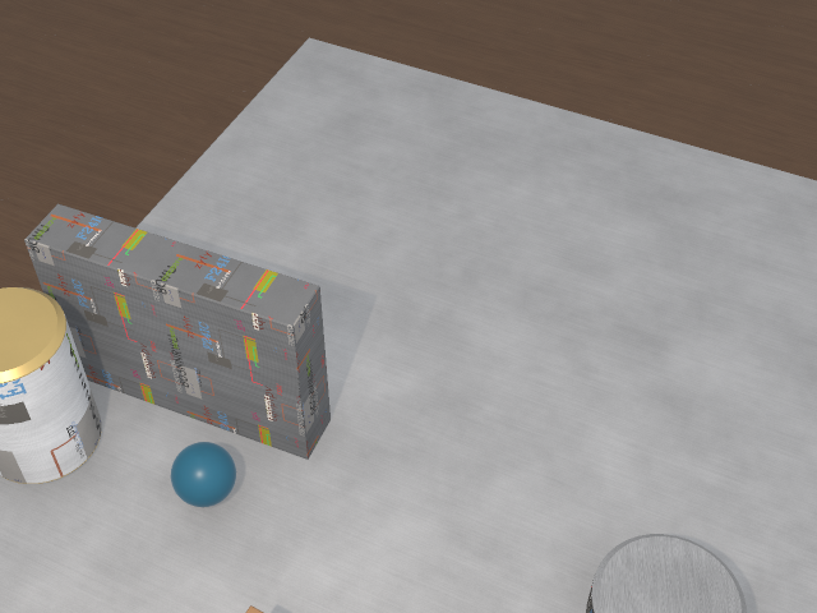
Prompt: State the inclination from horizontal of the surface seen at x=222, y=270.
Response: 0 degrees

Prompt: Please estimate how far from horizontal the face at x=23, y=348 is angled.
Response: 0 degrees

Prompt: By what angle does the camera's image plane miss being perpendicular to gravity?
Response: 42 degrees

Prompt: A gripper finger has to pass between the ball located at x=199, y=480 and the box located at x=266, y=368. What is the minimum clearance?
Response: 0.026 meters

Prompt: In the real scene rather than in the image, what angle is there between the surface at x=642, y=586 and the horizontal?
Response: 0 degrees

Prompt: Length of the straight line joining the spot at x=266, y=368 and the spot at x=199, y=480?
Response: 0.079 meters

